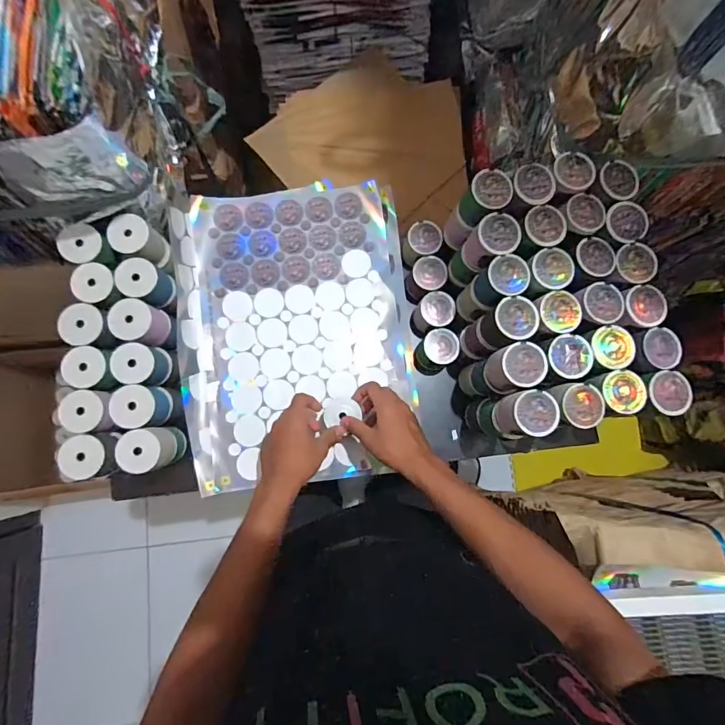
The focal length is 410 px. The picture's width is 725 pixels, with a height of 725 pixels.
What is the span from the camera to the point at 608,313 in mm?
527

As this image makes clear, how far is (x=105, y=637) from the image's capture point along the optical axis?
1278 mm

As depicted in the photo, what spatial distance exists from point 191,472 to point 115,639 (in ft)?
3.525

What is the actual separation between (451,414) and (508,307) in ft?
0.749

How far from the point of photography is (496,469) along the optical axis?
1402 mm

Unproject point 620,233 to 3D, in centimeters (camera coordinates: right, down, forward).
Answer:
(34.7, -17.4, 54.7)

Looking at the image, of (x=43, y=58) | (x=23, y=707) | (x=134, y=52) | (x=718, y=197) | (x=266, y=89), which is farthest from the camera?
(x=23, y=707)

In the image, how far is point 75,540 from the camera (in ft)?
4.329

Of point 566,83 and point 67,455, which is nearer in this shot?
point 67,455

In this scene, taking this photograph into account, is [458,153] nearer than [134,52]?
No

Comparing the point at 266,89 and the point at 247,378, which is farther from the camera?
the point at 266,89

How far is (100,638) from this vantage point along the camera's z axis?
1276 millimetres

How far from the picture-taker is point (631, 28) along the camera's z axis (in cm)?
48.8

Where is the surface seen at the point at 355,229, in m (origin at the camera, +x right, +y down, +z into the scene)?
(-0.012, -0.232, 0.714)

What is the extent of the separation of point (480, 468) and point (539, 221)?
1061mm

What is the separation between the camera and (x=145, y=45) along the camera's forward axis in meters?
0.541

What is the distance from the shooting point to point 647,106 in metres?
0.496

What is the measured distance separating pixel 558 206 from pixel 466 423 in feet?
1.153

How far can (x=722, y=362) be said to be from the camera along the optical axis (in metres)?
1.098

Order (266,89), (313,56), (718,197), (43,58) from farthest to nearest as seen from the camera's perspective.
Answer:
(266,89) → (313,56) → (718,197) → (43,58)

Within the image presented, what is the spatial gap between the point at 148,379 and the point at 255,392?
16.8cm

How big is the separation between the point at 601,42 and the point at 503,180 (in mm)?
208

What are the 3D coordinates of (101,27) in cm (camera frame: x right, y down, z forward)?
(-27.5, -35.2, 42.8)
